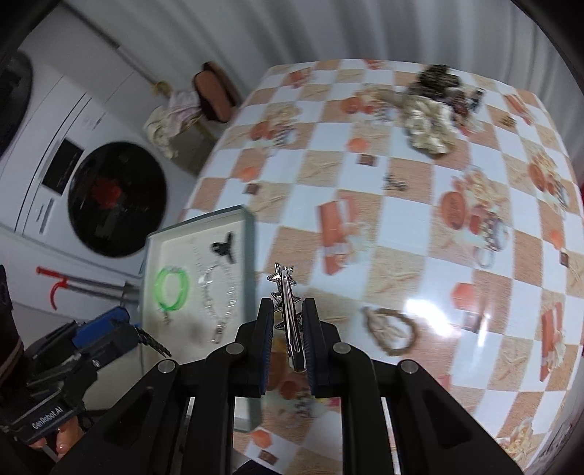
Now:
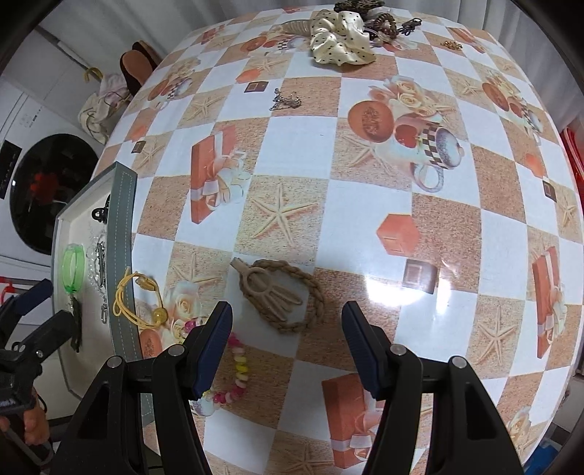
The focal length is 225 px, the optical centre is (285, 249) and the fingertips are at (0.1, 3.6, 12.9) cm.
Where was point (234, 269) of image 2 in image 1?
[362, 313]
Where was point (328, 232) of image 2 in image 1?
[423, 293]
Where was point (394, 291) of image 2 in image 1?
[455, 331]
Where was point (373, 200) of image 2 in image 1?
[450, 272]
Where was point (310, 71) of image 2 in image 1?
[408, 152]
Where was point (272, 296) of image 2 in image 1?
[388, 332]
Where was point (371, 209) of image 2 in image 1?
[448, 279]
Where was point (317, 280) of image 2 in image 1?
[414, 322]
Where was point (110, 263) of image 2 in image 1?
[240, 296]
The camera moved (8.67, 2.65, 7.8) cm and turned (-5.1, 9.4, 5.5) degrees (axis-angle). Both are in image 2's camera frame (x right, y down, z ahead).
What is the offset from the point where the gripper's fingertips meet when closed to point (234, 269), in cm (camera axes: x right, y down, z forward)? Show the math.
In image 1: (362, 313)
Lens distortion: too large to triangulate
Depth by eye: about 16.7 cm
Right of the camera = (x - centre x) * depth / focal length = (234 - 285) * 16.7 / 225 = -3.8 cm
Down from the camera = (y - centre y) * depth / focal length = (269 - 249) * 16.7 / 225 = 1.5 cm
From the fingertips = (right, down, depth) - fingertips = (-3.8, 1.5, 16.7) - (0.1, 3.6, 12.9) = (-3.9, -2.1, 3.8) cm
Is that point where the fingertips would close? no
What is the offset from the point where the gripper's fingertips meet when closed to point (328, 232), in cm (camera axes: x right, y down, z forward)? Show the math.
In image 1: (423, 293)
Lens distortion: too large to triangulate
Depth by eye: about 15.5 cm
Right of the camera = (x - centre x) * depth / focal length = (328 - 285) * 15.5 / 225 = 3.0 cm
Down from the camera = (y - centre y) * depth / focal length = (232 - 249) * 15.5 / 225 = -1.2 cm
From the fingertips = (right, down, depth) - fingertips = (3.0, -1.2, 15.5) - (0.1, 3.6, 12.9) = (2.9, -4.8, 2.6) cm
Is that point where the fingertips would close? no
